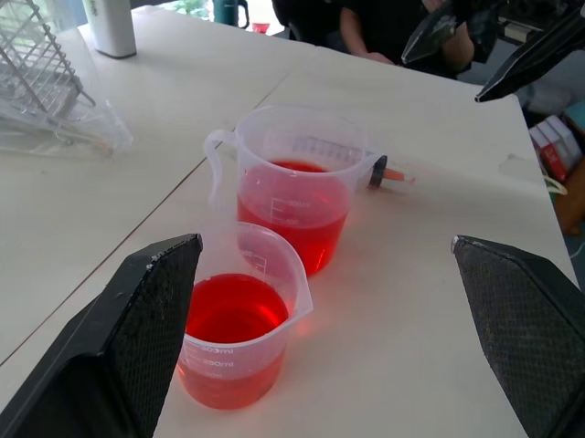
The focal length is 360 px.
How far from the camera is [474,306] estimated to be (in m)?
0.089

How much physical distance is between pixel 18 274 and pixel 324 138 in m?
0.255

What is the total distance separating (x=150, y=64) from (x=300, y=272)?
0.500m

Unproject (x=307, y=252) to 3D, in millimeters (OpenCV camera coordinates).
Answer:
(12, 24, 271)

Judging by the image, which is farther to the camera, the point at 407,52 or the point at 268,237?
the point at 407,52

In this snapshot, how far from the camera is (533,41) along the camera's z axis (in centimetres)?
21.1

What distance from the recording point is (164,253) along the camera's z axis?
78mm

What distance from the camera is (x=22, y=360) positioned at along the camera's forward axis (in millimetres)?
222

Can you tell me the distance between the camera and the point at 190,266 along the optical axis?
9.1cm

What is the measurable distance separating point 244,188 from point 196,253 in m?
0.164

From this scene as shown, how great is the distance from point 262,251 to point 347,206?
88 millimetres

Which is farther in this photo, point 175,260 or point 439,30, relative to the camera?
point 439,30

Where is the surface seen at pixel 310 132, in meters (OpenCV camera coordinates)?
(0.015, -0.074, 0.301)

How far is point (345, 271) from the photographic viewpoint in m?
0.304

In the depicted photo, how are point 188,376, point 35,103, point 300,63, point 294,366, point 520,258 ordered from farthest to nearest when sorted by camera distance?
point 300,63 > point 35,103 > point 294,366 > point 188,376 > point 520,258

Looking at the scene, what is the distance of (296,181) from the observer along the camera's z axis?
8.96 inches

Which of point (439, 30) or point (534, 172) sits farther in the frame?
point (534, 172)

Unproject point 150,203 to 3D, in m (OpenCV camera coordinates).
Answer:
(-0.131, -0.016, 0.334)

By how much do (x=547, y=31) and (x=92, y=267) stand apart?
1.131 feet

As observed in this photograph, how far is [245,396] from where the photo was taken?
20.9 cm

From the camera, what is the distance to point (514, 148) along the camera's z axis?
50.7 cm

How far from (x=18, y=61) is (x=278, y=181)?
26.8 cm

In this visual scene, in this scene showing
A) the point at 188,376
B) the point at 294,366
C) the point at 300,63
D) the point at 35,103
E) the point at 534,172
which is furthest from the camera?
the point at 300,63
